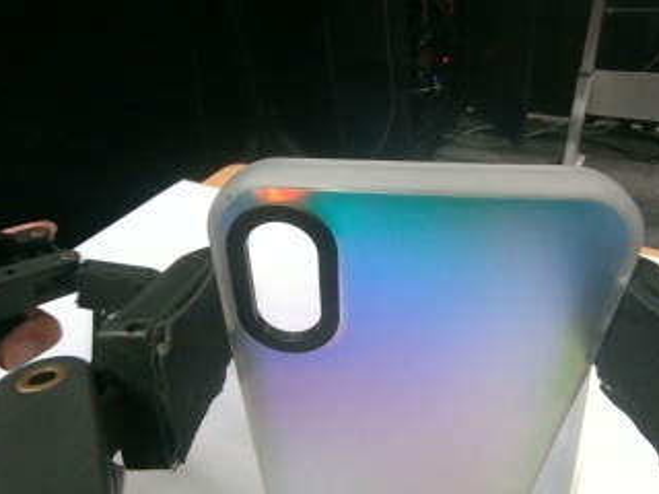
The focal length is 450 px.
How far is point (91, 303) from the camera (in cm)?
21.5
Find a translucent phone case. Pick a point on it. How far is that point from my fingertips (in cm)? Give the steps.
Where the fingertips would meet: pixel (397, 271), depth ≈ 11.2 cm
Translucent phone case: pixel (408, 398), depth ≈ 8.5 cm
Ahead = object depth − fingertip depth = 8.5 − 11.2 = -2.7 cm
Right of the fingertips ≈ 0.0 cm
Down from the fingertips ≈ 2.3 cm
Total distance = √(ahead² + right² + down²) = √((-2.7)² + 0.0² + 2.3²) = 3.5 cm
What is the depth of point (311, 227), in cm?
6.7
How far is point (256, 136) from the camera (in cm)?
161.3
